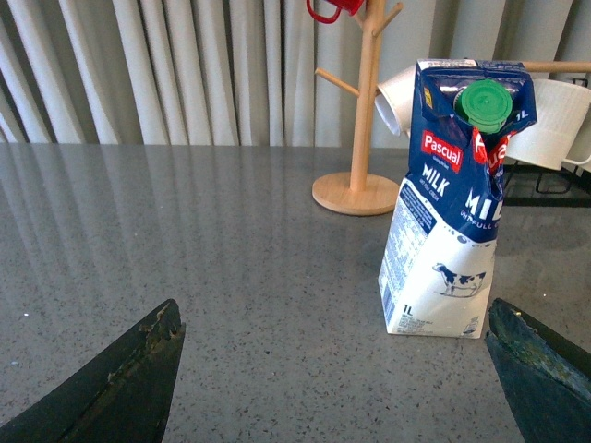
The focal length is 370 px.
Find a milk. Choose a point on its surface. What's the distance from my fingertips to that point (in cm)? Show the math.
Where the fingertips would meet: pixel (328, 304), depth ≈ 10.2 cm
Milk: pixel (457, 197), depth ≈ 22.6 cm
Ahead = object depth - fingertip depth = 22.6 - 10.2 = 12.4 cm
Right of the fingertips ≈ 9.1 cm
Down from the fingertips ≈ -3.9 cm
Total distance = √(ahead² + right² + down²) = √(12.4² + 9.1² + (-3.9)²) = 15.9 cm
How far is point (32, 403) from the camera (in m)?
0.24
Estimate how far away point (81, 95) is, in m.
0.70
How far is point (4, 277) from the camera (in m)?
0.35
